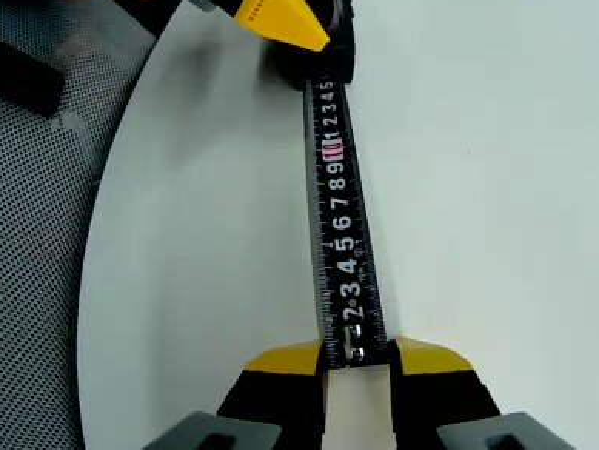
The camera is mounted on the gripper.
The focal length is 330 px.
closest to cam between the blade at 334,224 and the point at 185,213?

The blade at 334,224.

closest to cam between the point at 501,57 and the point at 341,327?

The point at 341,327.

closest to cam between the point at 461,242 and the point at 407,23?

The point at 461,242.

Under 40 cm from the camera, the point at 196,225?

Yes.

